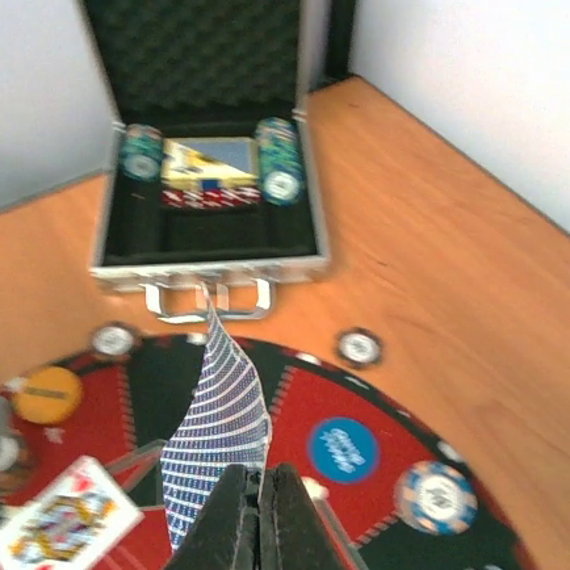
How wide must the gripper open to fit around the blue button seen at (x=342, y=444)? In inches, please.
It measures about 2.0 in.

